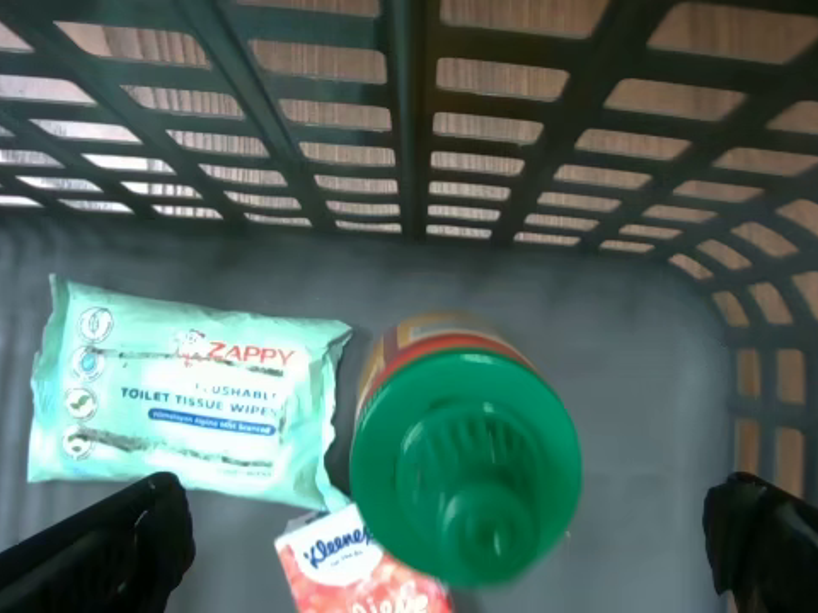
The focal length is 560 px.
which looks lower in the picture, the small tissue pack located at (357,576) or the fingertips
the small tissue pack located at (357,576)
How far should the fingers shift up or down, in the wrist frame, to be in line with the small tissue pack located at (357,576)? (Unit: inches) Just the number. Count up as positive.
-4.6
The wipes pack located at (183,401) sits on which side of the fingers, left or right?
left
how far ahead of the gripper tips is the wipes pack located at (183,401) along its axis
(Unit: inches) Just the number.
4.0
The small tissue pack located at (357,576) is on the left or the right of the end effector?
left
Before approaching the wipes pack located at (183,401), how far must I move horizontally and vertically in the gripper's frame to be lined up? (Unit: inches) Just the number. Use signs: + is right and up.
[-4.1, -2.1]
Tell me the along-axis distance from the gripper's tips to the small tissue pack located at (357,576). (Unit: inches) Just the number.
3.0
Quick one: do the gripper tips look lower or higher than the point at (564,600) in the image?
higher
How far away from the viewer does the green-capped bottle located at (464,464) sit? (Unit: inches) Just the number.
3.3
